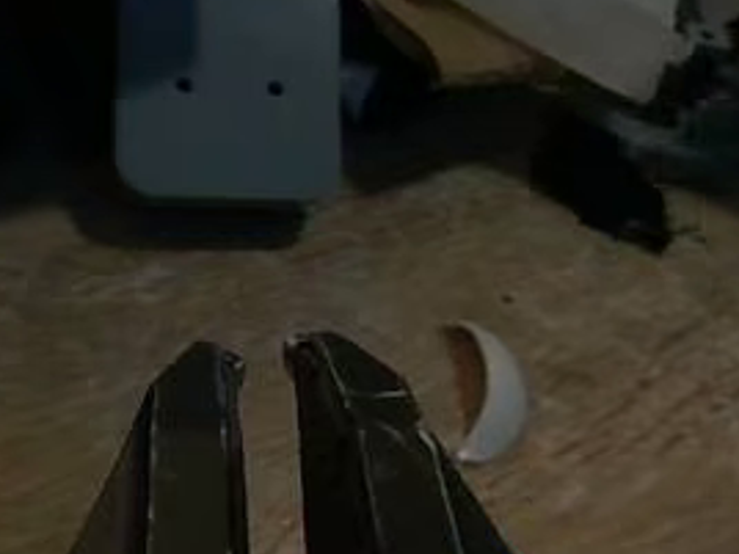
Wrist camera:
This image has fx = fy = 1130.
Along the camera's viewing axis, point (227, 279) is 0.234 m out.
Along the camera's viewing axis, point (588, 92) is 0.291 m out.
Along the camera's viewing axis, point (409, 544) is 0.079 m out.
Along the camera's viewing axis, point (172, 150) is 0.226 m out.
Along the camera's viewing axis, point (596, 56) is 0.267 m out.
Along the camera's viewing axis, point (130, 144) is 0.223 m out.
